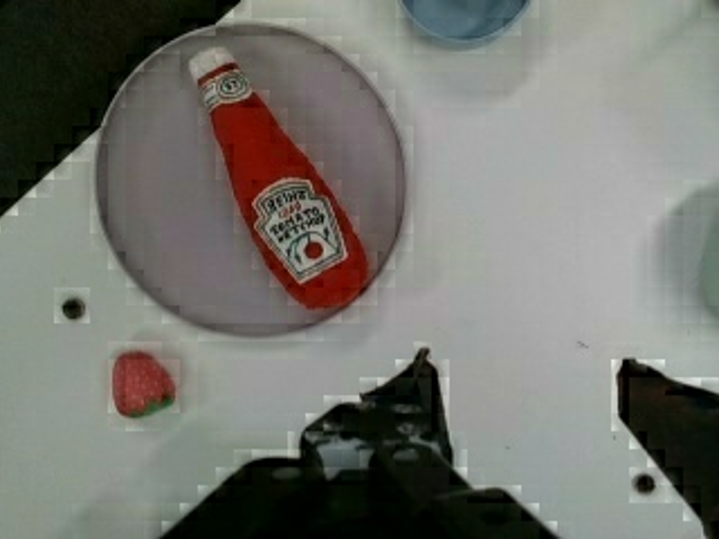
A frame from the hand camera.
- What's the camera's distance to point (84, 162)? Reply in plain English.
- Point (84, 162) appears at a camera distance of 560 mm.
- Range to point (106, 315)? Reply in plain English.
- In this image, the depth of point (106, 315) is roughly 561 mm.
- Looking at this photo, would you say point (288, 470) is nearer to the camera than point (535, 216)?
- Yep.
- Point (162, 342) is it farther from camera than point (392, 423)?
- Yep.
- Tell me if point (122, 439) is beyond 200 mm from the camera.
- Yep.
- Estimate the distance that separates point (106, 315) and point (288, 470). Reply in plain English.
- The straight-line distance between point (106, 315) and point (288, 470) is 494 mm.
